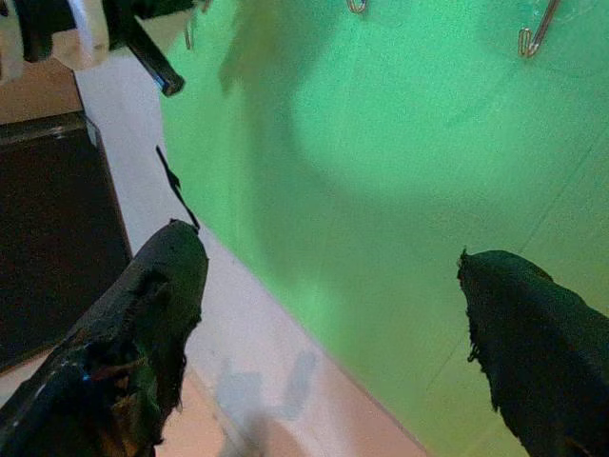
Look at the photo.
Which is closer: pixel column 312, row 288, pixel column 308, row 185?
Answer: I'd say pixel column 308, row 185.
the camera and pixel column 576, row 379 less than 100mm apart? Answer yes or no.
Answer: yes
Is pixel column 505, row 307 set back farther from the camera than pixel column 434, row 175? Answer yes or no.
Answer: no
